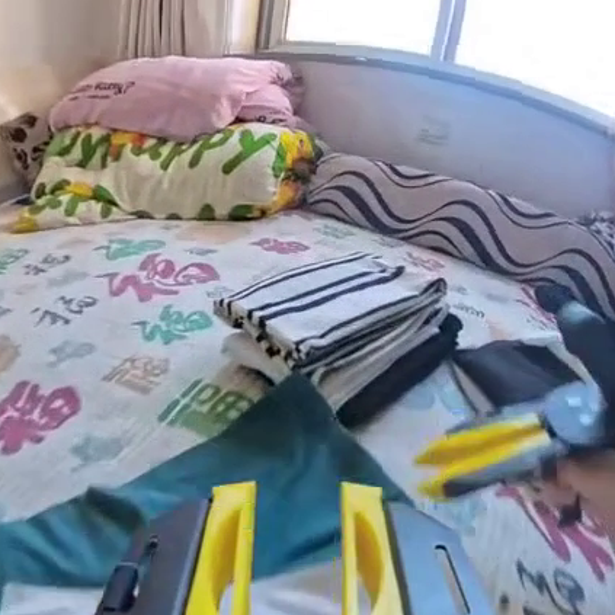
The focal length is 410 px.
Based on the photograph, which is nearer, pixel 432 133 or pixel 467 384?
pixel 467 384

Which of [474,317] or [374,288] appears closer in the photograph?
[374,288]

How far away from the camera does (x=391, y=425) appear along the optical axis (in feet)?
1.522

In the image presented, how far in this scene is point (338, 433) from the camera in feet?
1.272

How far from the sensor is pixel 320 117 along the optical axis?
1484 mm

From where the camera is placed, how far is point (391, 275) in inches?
22.61

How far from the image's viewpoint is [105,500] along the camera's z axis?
307 millimetres

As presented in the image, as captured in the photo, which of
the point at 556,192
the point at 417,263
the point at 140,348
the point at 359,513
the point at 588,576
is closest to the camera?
the point at 359,513

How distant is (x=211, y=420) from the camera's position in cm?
42.8

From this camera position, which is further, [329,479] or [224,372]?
[224,372]

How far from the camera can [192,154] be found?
3.869ft

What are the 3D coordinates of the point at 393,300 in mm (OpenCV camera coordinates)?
(105, -12, 513)

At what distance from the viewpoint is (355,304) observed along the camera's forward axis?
1.604ft

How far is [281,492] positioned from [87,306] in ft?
1.643

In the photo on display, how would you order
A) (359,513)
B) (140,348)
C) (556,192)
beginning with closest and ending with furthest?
(359,513)
(140,348)
(556,192)

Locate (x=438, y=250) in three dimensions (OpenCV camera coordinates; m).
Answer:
(0.365, -0.176, 1.172)

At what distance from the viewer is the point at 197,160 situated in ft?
3.818

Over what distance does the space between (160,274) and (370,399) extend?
50.0 centimetres

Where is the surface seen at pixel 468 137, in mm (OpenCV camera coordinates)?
(528, -614, 1352)

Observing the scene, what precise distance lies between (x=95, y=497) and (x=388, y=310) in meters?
0.378

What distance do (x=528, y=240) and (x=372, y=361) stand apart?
2.705 feet

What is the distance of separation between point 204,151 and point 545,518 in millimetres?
1186

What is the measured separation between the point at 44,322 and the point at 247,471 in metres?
0.474
